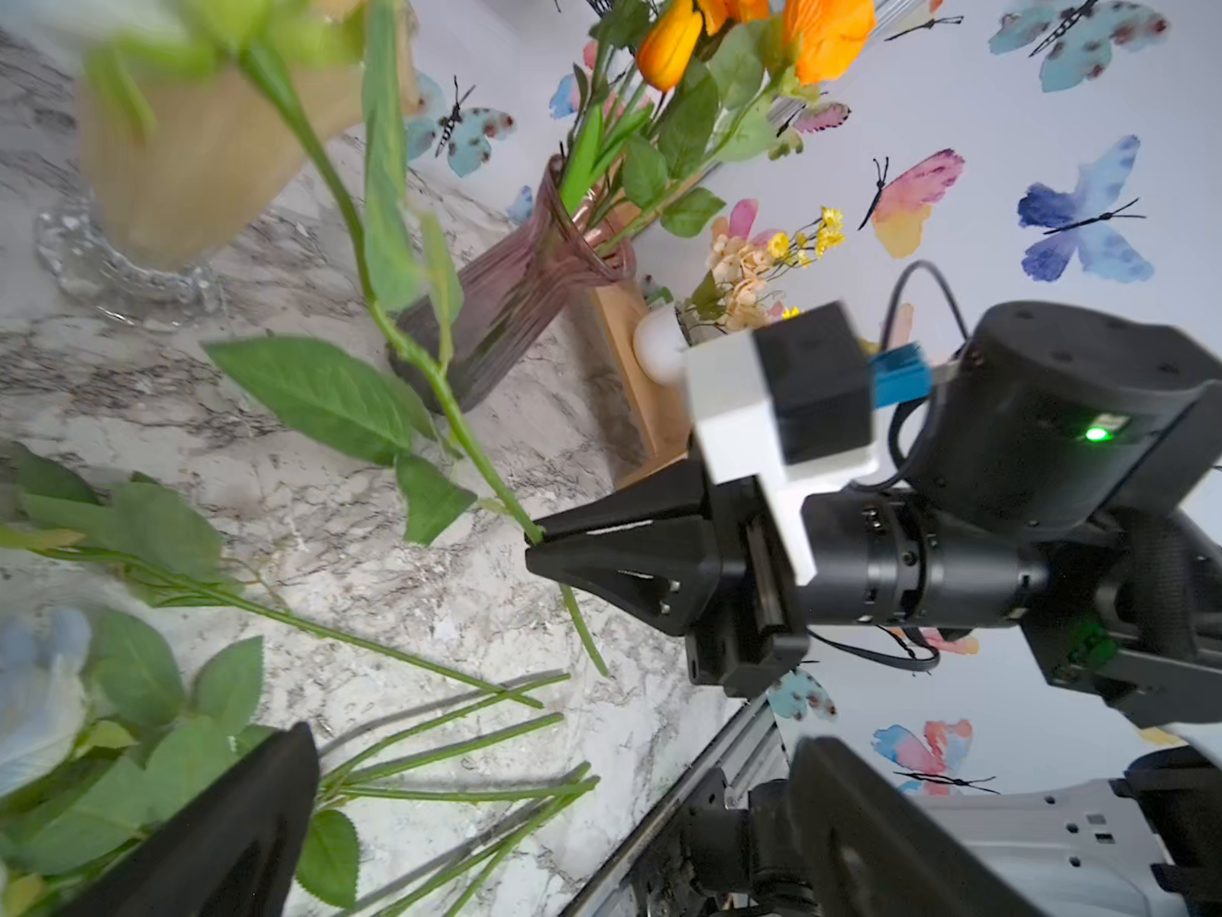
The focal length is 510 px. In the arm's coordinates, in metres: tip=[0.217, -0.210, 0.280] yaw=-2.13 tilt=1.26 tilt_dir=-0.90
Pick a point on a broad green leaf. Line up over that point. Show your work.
Broad green leaf: at (328, 867)
Where the gripper would land: (143, 836)
Offset right in the picture ~ 0.082 m
Offset up in the picture ~ -0.011 m
Picture right, in the arm's axes = (cos(yaw), sin(yaw)) = (cos(-2.13), sin(-2.13)) = (-0.531, -0.848)
Picture up, in the arm's axes = (-sin(yaw), cos(yaw)) = (0.848, -0.531)
Move = offset right * picture right + offset up * picture up = 0.082 * (-0.531, -0.848) + (-0.011) * (0.848, -0.531) = (-0.053, -0.064) m
Goal = tip + move = (0.217, -0.210) + (-0.053, -0.064) = (0.164, -0.274) m
Length of the move = sqrt((-0.053)**2 + (-0.064)**2) = 0.083 m
Lined up already (within 0.02 m)? 0.083 >= 0.02, so no
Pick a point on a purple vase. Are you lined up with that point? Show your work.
Purple vase: at (526, 278)
Where the gripper would land: (143, 836)
Offset right in the picture ~ 0.069 m
Offset up in the picture ~ 0.311 m
Picture right, in the arm's axes = (cos(yaw), sin(yaw)) = (cos(-2.13), sin(-2.13)) = (-0.531, -0.848)
Picture up, in the arm's axes = (-sin(yaw), cos(yaw)) = (0.848, -0.531)
Move = offset right * picture right + offset up * picture up = 0.069 * (-0.531, -0.848) + 0.311 * (0.848, -0.531) = (0.227, -0.224) m
Goal = tip + move = (0.217, -0.210) + (0.227, -0.224) = (0.444, -0.434) m
Length of the move = sqrt(0.227**2 + (-0.224)**2) = 0.319 m
Lined up (within 0.02 m)? 0.319 >= 0.02, so no
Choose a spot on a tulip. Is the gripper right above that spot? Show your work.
Tulip: at (664, 55)
Where the gripper would land: (143, 836)
Offset right in the picture ~ 0.056 m
Offset up in the picture ~ 0.384 m
Picture right, in the arm's axes = (cos(yaw), sin(yaw)) = (cos(-2.13), sin(-2.13)) = (-0.531, -0.848)
Picture up, in the arm's axes = (-sin(yaw), cos(yaw)) = (0.848, -0.531)
Move = offset right * picture right + offset up * picture up = 0.056 * (-0.531, -0.848) + 0.384 * (0.848, -0.531) = (0.296, -0.251) m
Goal = tip + move = (0.217, -0.210) + (0.296, -0.251) = (0.513, -0.461) m
Length of the move = sqrt(0.296**2 + (-0.251)**2) = 0.388 m
Lined up (within 0.02 m)? 0.388 >= 0.02, so no
